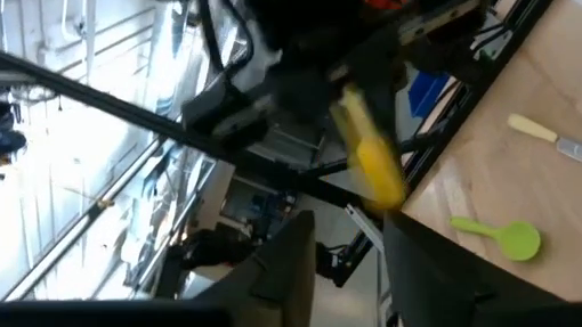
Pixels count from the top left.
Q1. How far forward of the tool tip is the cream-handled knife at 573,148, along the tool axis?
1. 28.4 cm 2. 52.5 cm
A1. 1. 28.4 cm

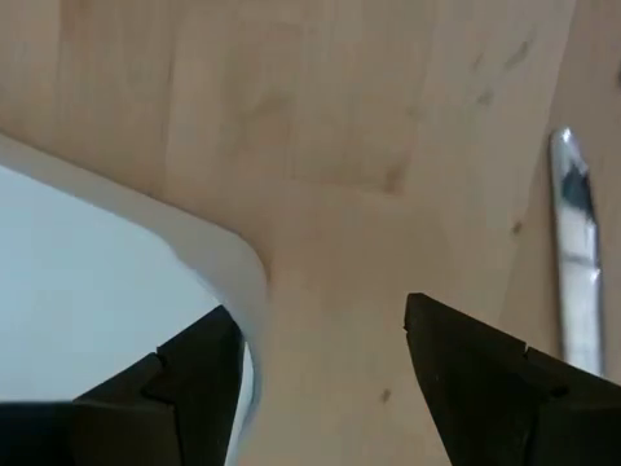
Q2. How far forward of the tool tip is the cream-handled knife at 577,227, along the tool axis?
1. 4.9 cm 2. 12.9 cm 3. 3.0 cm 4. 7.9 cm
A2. 1. 4.9 cm

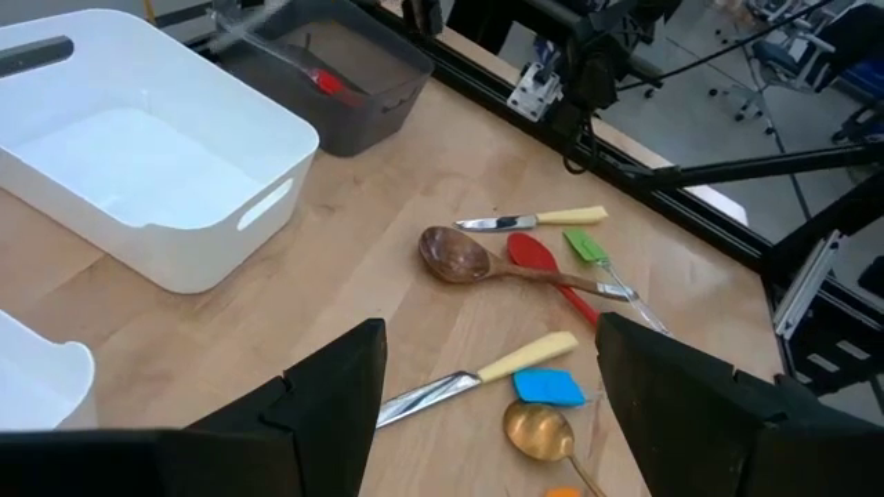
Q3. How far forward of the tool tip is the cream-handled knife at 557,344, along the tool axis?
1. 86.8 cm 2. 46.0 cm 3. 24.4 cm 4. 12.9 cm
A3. 3. 24.4 cm

